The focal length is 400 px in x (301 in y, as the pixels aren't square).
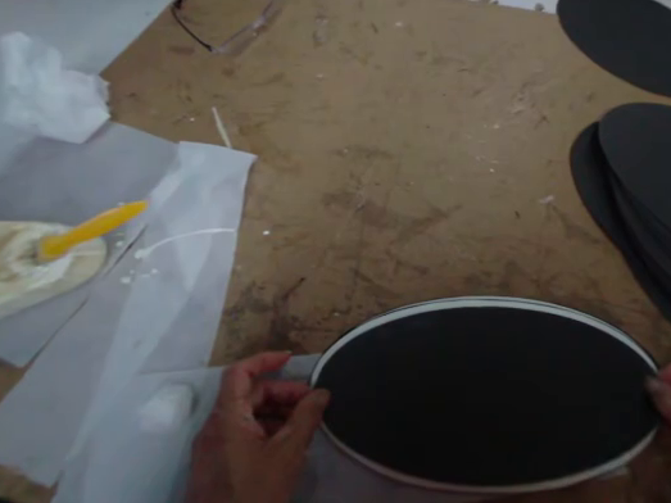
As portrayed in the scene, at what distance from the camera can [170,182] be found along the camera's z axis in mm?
396

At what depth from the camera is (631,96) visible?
0.340 metres

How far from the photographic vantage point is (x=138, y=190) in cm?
40.5

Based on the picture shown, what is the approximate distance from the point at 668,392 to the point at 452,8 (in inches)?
20.88

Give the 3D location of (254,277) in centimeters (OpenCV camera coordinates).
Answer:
(-6.6, 2.4, 38.2)

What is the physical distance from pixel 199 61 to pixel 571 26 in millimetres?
440

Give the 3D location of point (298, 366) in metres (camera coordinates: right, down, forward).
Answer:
(-0.024, 0.112, 0.367)

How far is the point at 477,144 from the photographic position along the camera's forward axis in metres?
0.363

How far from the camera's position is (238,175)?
0.378m

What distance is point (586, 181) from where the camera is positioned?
332mm

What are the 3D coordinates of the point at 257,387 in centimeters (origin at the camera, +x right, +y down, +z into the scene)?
(-4.9, 11.8, 33.7)

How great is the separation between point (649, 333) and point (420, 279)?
0.626 feet

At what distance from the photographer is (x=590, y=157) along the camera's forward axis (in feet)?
1.075

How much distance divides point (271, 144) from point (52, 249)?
0.656 feet

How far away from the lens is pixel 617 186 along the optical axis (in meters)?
0.308

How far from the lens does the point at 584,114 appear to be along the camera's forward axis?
34.8 centimetres
